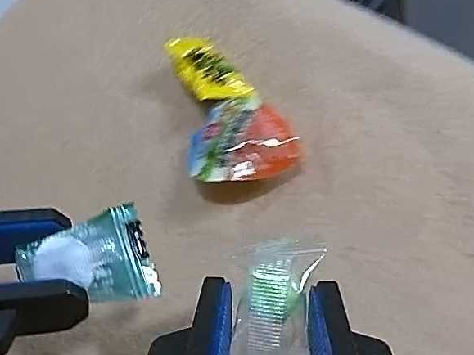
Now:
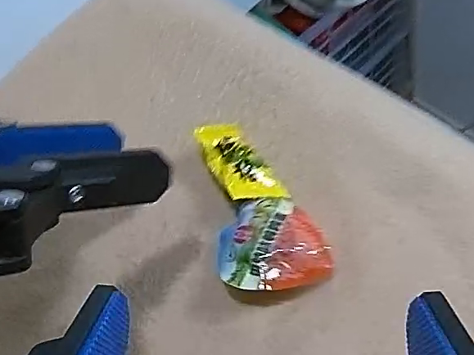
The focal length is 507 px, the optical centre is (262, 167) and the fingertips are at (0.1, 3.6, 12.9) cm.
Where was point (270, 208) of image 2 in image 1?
[238, 106]
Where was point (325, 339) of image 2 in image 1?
[295, 233]
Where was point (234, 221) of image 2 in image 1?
[203, 122]
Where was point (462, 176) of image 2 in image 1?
[436, 75]
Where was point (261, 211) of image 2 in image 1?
[229, 110]
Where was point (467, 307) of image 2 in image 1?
[442, 202]
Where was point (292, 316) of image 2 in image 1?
[261, 212]
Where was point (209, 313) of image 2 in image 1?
[178, 215]
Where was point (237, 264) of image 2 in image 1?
[205, 160]
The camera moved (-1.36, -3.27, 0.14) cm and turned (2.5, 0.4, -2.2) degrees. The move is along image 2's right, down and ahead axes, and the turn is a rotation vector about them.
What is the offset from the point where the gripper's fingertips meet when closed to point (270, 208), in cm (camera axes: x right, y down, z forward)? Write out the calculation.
In image 1: (238, 106)
Lens distortion: small
Without the rotation = (238, 106) rotated by (-2.5, -0.4, 2.2) degrees = (236, 127)
Parallax in y = 127 - 208 = -81 px
Pixels from centre = 127 - 167 = -40 px
Depth = (focal length * move down - pixels from centre * move ahead) / parallax = (507 * (-3.27) - (-40) * 0.14) / (-81) = (-1657.89 - (-5.6)) / (-81) = -1652.29 / (-81) = 20.4 cm
Right of the camera = (x - centre x) * depth / focal length = (270 - 262) * 20.4 / 507 = 0.3 cm
Down from the camera = (y - centre y) * depth / focal length = (208 - 167) * 20.4 / 507 = 1.6 cm
From the fingertips = (right, down, depth) - fingertips = (0.3, 1.6, 20.4) - (0.1, 3.6, 12.9) = (0.2, -2.0, 7.5) cm
Between the fingers? no
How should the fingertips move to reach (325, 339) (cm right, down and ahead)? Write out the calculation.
In image 1: (295, 233)
Lens distortion: too large to triangulate
Depth ~ 18.8 cm
Right of the camera ~ 2.4 cm
Down from the camera ~ 6.7 cm
From the fingertips = (right, down, depth) - fingertips = (2.4, 6.7, 18.8) - (0.1, 3.6, 12.9) = (2.3, 3.1, 5.9) cm
Between the fingers? no
